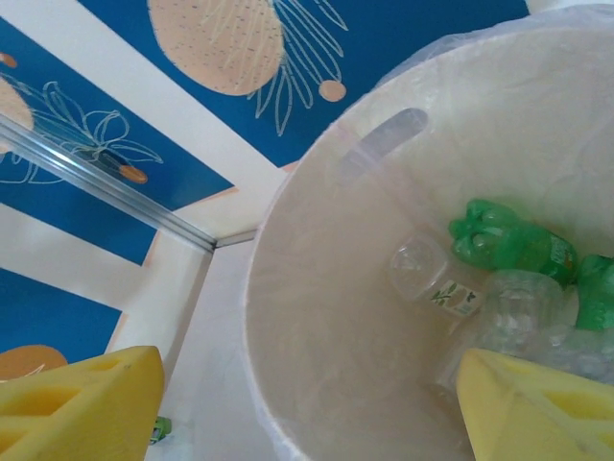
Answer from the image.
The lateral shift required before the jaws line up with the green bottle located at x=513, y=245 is 0.18 m right.
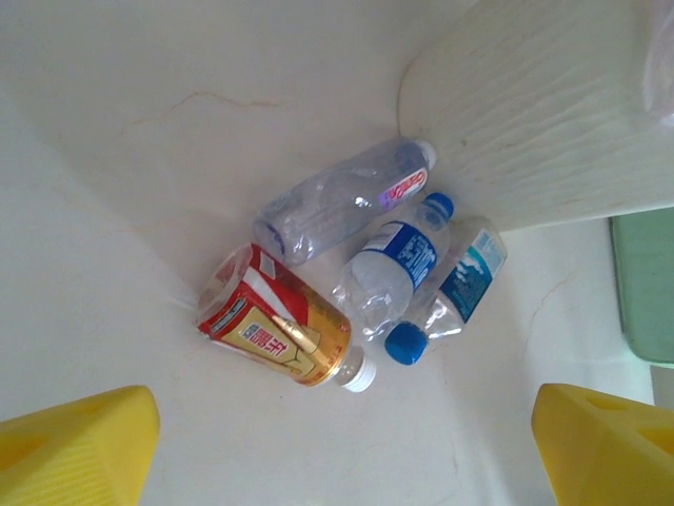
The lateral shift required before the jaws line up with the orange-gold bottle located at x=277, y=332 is 0.04 m left.
